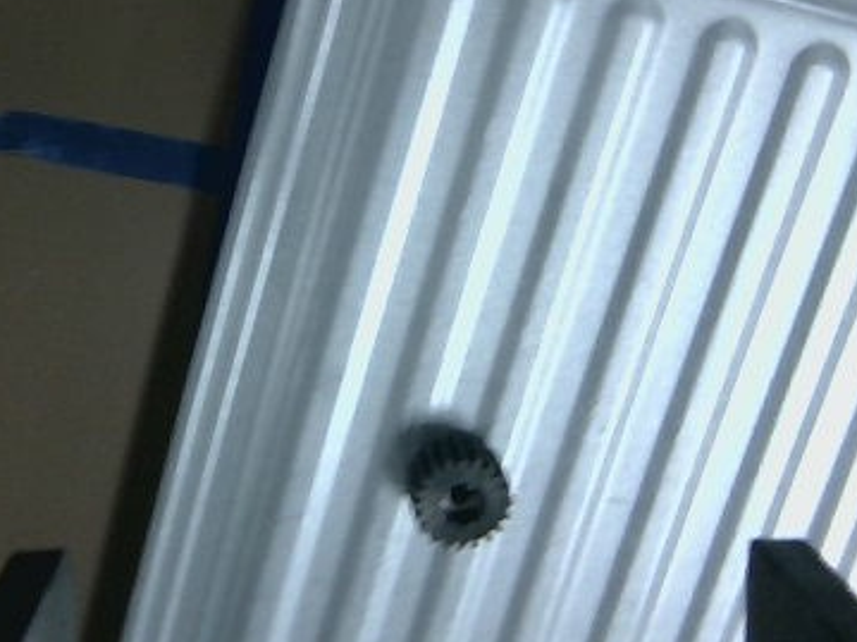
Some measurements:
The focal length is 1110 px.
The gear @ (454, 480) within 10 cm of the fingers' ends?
yes
